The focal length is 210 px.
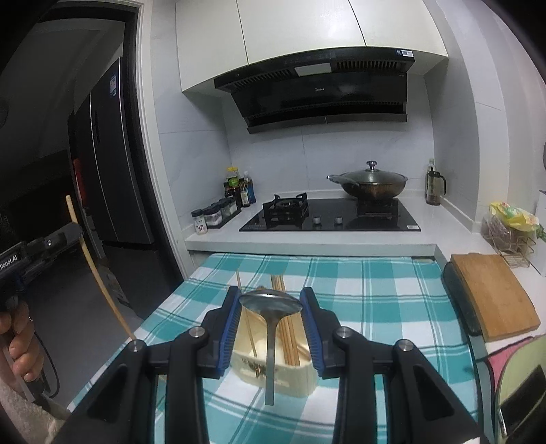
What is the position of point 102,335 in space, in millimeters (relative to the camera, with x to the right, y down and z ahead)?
(-1557, 919, 1322)

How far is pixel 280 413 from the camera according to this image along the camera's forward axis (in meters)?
0.27

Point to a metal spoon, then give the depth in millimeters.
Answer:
(271, 304), 114 millimeters

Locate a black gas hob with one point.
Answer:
[328, 215]

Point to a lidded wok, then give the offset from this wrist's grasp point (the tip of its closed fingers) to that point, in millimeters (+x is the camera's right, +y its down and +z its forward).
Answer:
[372, 183], offset (389, -238, 579)

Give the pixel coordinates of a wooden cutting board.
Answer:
[495,294]

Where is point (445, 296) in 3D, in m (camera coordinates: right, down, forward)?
(0.480, 0.163, 0.405)

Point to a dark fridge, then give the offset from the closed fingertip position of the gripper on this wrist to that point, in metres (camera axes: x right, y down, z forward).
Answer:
[113,171], offset (-0.847, -0.389, 0.734)

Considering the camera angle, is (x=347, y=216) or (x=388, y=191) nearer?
(x=388, y=191)

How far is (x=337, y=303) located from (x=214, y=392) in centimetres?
36.5

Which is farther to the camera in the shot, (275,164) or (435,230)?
(275,164)

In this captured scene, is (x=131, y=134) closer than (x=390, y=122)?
Yes

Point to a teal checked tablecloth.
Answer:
[375, 290]

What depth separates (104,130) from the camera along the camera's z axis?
773 mm

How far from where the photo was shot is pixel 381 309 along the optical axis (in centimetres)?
44.3

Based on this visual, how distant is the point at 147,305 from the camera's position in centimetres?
131.4

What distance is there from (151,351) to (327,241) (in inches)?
26.59

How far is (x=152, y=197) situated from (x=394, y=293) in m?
0.95

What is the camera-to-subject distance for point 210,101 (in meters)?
1.03

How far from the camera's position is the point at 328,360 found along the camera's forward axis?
0.223 feet

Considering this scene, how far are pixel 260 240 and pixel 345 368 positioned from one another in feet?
2.41

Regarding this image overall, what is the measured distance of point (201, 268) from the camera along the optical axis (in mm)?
774

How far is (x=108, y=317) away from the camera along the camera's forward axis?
1.56 metres
